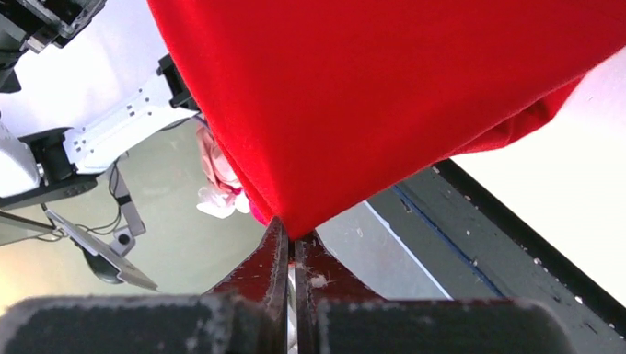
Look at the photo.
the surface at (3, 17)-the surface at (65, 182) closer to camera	the surface at (3, 17)
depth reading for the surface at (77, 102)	75.2 cm
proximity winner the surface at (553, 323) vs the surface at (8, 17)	the surface at (553, 323)
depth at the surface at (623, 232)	22.1 cm
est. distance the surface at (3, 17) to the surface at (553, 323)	32.0 cm
